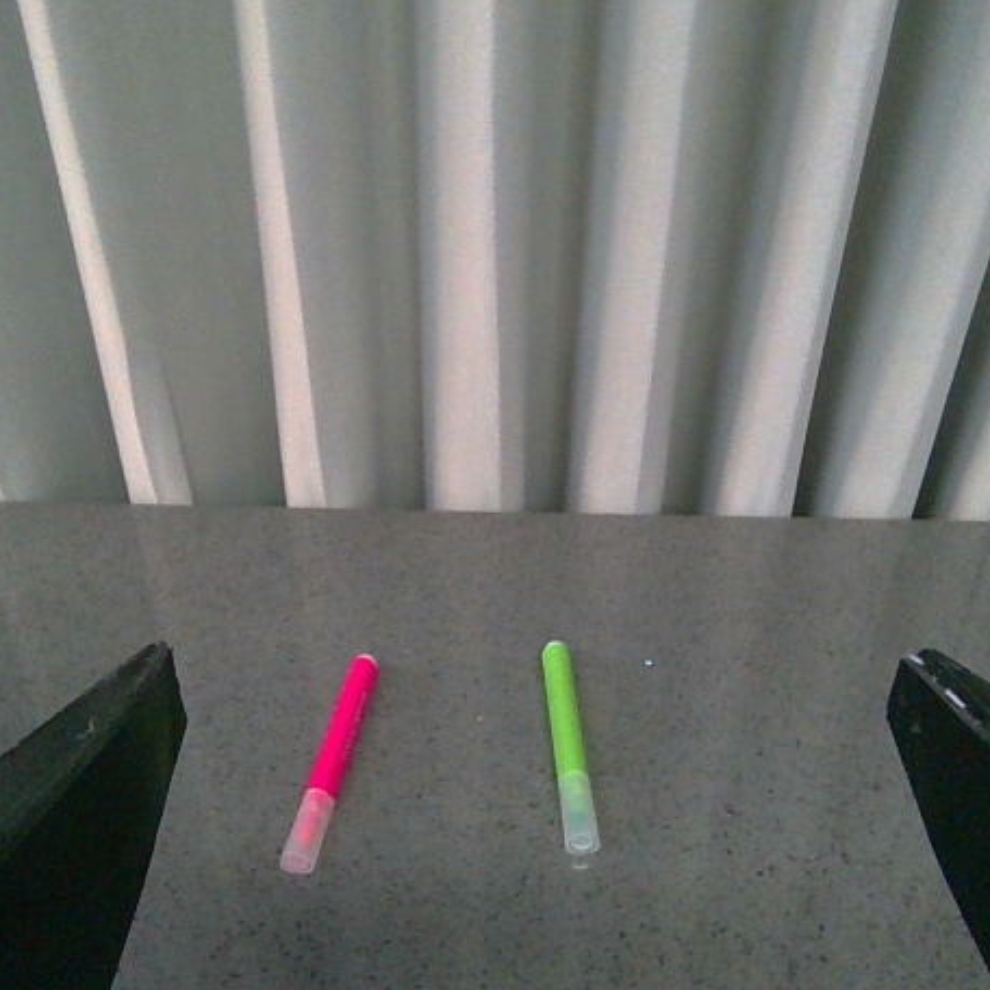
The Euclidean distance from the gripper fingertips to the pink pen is 35 cm.
